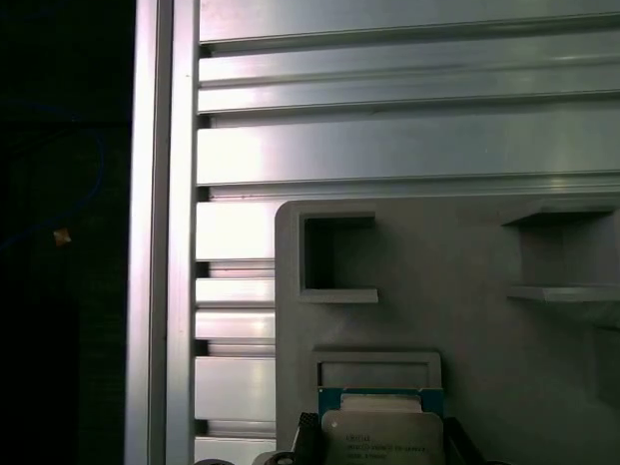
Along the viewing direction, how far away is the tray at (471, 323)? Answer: 18.8 centimetres
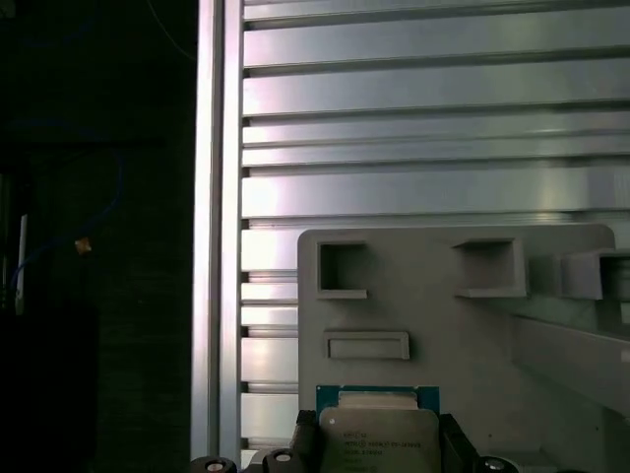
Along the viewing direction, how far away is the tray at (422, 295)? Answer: 27.6 centimetres
